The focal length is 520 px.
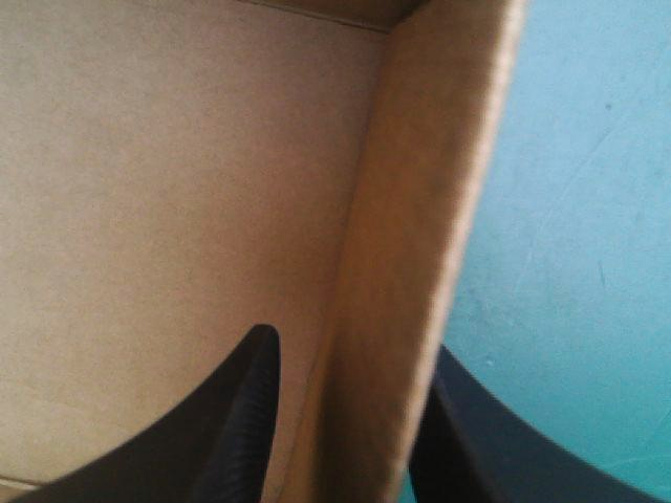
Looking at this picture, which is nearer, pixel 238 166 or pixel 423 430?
pixel 423 430

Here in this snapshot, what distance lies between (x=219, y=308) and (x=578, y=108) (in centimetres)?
13.2

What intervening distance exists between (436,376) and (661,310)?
0.400 feet

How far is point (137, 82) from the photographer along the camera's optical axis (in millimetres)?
161

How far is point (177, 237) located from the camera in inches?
6.69

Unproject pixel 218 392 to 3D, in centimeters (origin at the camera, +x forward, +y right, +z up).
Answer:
(8.7, -1.9, -2.8)

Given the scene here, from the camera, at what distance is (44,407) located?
0.18m

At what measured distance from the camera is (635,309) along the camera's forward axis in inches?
6.90

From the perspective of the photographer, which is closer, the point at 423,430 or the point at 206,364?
the point at 423,430

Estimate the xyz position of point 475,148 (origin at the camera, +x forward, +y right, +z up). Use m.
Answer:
(0.085, 0.023, 0.013)

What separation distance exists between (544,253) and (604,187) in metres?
0.03

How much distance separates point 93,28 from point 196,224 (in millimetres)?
66

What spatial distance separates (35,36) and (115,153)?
4.1 cm

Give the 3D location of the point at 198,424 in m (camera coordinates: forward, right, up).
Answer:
(0.077, -0.020, -0.029)

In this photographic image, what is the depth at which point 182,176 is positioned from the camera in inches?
6.54

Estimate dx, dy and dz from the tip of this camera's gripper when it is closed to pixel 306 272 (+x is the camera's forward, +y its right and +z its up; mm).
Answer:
(50, -11, 17)

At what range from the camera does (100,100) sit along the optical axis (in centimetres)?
16.2

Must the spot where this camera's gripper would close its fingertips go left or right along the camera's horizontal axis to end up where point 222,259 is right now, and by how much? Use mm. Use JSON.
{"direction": "left", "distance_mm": 38}

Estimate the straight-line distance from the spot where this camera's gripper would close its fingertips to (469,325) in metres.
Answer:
0.07

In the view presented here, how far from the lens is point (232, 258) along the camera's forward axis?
0.17 metres

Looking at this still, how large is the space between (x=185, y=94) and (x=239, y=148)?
2.3 centimetres

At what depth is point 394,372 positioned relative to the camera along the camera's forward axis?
0.09 meters

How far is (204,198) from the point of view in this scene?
0.549 ft

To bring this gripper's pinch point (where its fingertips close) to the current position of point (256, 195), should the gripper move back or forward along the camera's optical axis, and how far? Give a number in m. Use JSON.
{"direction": "forward", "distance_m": 0.045}
